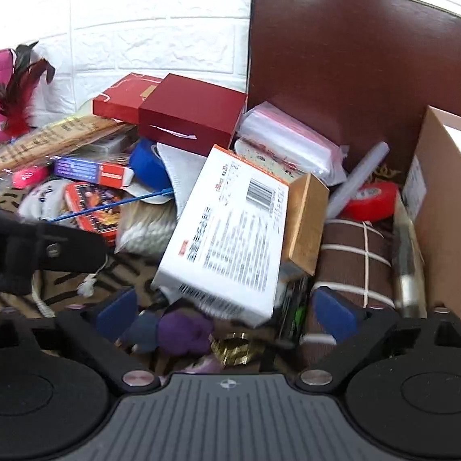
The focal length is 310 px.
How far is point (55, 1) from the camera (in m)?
0.373
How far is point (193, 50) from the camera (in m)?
0.364
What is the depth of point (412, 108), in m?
0.287
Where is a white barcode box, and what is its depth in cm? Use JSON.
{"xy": [220, 259], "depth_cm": 17.0}
